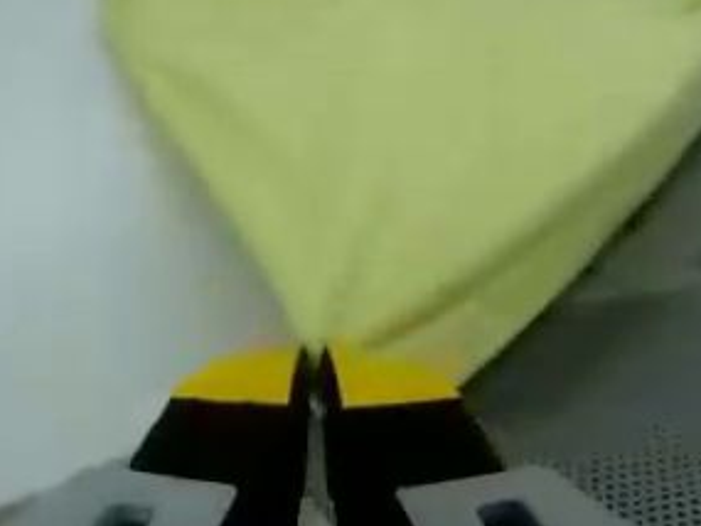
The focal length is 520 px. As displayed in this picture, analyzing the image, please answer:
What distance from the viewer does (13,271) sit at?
0.584 ft

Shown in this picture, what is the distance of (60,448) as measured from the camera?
173mm

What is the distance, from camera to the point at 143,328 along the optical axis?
18.9 centimetres

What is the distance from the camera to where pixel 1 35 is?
0.187 metres

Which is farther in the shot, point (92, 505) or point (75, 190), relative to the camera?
point (75, 190)

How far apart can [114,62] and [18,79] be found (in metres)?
0.047

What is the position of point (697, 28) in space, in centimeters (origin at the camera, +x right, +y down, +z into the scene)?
(20.8, -11.9, 23.4)

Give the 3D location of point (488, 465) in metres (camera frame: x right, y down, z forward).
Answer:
(0.022, 0.033, 0.077)

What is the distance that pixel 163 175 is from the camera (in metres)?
0.199

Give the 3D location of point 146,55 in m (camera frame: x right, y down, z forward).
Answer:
(-0.088, -0.086, 0.198)

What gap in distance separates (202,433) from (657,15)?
29.7cm

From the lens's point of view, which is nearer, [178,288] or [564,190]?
[564,190]

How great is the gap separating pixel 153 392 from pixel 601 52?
24.6cm

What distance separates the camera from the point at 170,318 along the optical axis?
7.59 inches

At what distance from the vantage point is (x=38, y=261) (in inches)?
7.14

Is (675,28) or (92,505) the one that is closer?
(92,505)

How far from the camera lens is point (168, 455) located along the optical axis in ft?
0.254

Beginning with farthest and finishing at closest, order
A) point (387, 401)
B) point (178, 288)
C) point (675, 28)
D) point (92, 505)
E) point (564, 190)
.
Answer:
point (675, 28) > point (178, 288) > point (564, 190) > point (387, 401) > point (92, 505)

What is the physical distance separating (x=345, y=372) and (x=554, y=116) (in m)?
0.144

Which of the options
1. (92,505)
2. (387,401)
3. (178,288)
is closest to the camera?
(92,505)

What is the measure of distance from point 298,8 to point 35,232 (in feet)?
0.472

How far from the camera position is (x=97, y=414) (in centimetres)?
17.9

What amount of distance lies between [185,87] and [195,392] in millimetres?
145
